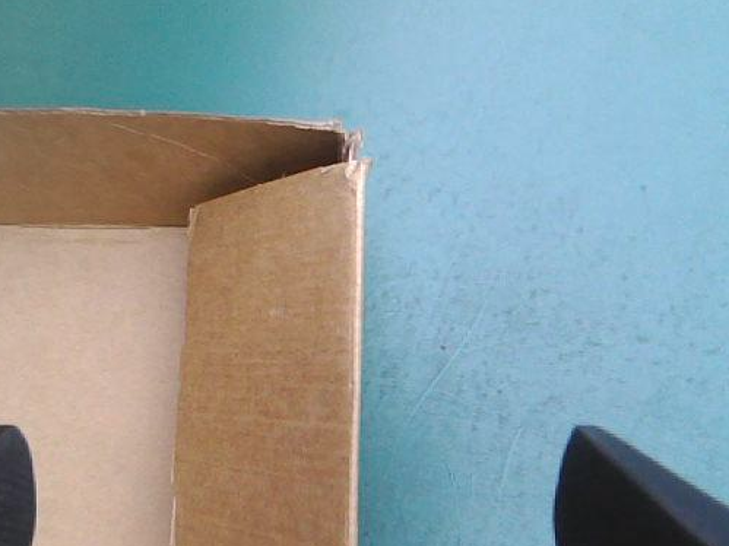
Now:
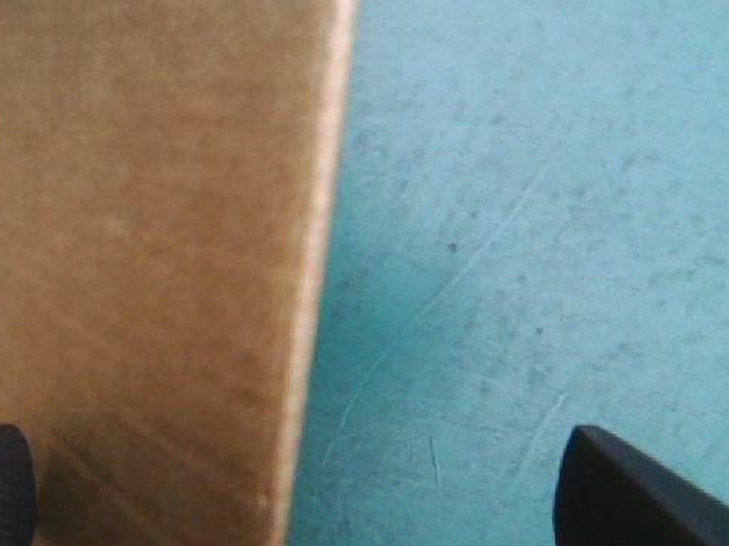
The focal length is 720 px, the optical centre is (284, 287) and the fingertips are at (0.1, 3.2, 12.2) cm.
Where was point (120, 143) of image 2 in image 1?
[275, 280]
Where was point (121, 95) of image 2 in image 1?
[274, 262]
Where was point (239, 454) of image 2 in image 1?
[339, 372]
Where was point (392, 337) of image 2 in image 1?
[415, 401]
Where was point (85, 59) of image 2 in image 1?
[254, 252]
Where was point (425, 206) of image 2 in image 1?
[424, 326]
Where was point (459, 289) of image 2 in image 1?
[450, 371]
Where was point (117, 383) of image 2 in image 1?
[281, 373]
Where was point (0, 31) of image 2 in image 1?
[202, 248]
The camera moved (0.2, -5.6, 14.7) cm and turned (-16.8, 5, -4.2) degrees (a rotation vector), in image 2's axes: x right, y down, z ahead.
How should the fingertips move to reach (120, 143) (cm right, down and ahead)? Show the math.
In image 1: (275, 280)
Lens distortion: small
Corrected for the turn = (275, 280) rotated by (16.8, -5, 4.2) degrees = (218, 58)
Parallax in x = 218 − 120 = 98 px
Pixels from centre = 218 − 284 = -66 px
Depth = (focal length × move right − pixels from centre × move ahead) ÷ parallax = (720 × 0.2 − (-66) × 14.7) ÷ 98 = (144 − (-970.2)) ÷ 98 = 1114.2 ÷ 98 = 11.4 cm
Right of the camera = (x − centre x) × depth ÷ focal length = (120 − 284) × 11.4 ÷ 720 = -2.6 cm
Down from the camera = (y − centre y) × depth ÷ focal length = (143 − 287) × 11.4 ÷ 720 = -2.3 cm
Offset = (right, down, depth) − fingertips = (-2.6, -2.3, 11.4) − (0.1, 3.2, 12.2) = (-2.7, -5.5, -0.8) cm
Between the fingers? no
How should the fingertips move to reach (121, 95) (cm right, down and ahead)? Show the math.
In image 1: (274, 262)
Lens distortion: small
Corrected for the turn = (274, 262) rotated by (16.8, -5, 4.2) degrees = (218, 38)
Parallax in x = 218 − 121 = 97 px
Pixels from centre = 218 − 284 = -66 px
Depth = (focal length × move right − pixels from centre × move ahead) ÷ parallax = (720 × 0.2 − (-66) × 14.7) ÷ 97 = (144 − (-970.2)) ÷ 97 = 1114.2 ÷ 97 = 11.5 cm
Right of the camera = (x − centre x) × depth ÷ focal length = (121 − 284) × 11.5 ÷ 720 = -2.6 cm
Down from the camera = (y − centre y) × depth ÷ focal length = (95 − 287) × 11.5 ÷ 720 = -3.1 cm
Offset = (right, down, depth) − fingertips = (-2.6, -3.1, 11.5) − (0.1, 3.2, 12.2) = (-2.7, -6.3, -0.7) cm
Between the fingers? no
